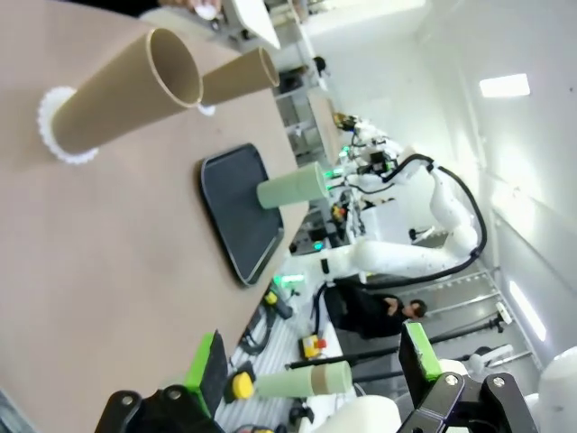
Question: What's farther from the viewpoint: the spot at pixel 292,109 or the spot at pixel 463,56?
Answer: The spot at pixel 292,109

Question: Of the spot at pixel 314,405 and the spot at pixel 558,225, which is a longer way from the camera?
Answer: The spot at pixel 558,225

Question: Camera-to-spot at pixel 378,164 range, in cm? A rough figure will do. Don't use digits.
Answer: One hundred sixteen centimetres

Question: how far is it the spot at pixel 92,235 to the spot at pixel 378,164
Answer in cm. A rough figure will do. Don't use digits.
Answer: One hundred three centimetres

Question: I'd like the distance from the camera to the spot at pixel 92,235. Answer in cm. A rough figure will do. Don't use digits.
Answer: Thirty-two centimetres

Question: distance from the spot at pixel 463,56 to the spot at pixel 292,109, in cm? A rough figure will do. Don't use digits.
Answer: Two hundred forty-one centimetres

